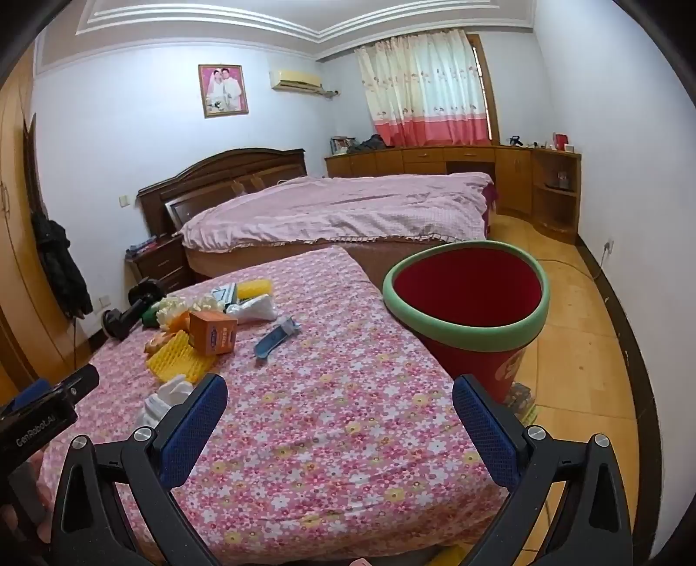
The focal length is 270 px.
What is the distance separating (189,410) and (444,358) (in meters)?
0.277

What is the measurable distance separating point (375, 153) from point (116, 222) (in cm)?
296.1

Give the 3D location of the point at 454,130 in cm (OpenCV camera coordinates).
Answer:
(139.1, -206.7, 264.9)

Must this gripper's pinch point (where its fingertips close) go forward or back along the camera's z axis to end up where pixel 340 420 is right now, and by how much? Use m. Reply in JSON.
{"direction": "forward", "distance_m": 0.081}

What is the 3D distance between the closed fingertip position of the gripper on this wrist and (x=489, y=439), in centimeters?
7.6

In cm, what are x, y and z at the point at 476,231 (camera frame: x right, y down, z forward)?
(44.5, -21.9, 79.5)

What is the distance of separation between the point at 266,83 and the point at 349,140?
4.850 feet

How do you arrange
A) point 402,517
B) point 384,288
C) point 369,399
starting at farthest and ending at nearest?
point 384,288 → point 369,399 → point 402,517

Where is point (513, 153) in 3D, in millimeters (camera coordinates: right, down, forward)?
(1757, -1488, 2051)

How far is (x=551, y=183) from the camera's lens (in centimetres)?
174.7

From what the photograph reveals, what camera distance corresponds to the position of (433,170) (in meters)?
2.780

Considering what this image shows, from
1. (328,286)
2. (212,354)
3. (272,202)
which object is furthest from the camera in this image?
(272,202)

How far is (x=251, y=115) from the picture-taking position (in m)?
2.325

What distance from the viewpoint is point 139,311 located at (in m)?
0.441

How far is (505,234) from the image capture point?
2029 mm

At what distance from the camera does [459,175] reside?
5.915 ft

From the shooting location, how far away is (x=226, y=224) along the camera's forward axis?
5.323 ft

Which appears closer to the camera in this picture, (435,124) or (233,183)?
(233,183)

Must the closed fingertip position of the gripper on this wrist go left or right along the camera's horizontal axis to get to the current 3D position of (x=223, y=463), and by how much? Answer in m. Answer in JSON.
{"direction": "left", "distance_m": 0.102}

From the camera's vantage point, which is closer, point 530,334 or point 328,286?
point 530,334

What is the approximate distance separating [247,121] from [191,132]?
0.699 meters

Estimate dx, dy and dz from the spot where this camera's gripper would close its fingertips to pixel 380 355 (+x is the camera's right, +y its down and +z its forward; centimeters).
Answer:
(3.8, 2.3, 14.4)

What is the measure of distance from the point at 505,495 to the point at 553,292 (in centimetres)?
155.9

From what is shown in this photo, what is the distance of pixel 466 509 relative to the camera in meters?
0.124

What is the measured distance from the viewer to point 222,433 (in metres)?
0.210

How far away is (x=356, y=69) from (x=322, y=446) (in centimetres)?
420.6

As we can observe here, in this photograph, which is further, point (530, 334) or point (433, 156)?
point (433, 156)
